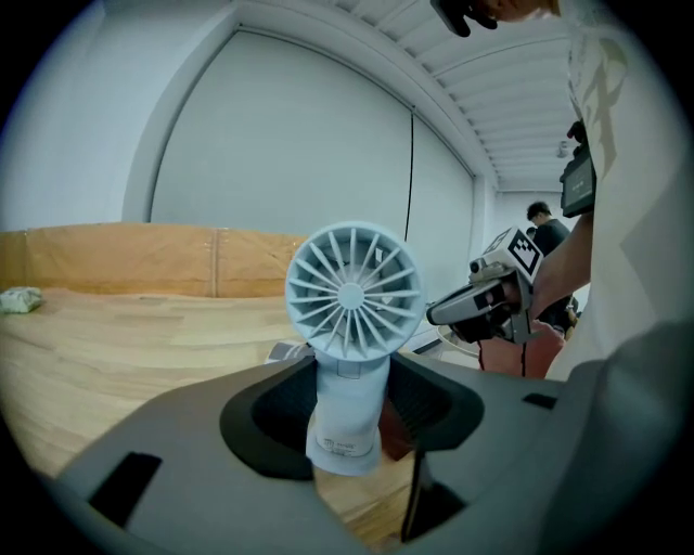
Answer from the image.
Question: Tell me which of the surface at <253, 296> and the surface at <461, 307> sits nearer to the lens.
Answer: the surface at <461, 307>

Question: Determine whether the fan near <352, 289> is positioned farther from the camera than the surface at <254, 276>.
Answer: no

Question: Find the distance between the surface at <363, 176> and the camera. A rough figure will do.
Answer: 105 cm

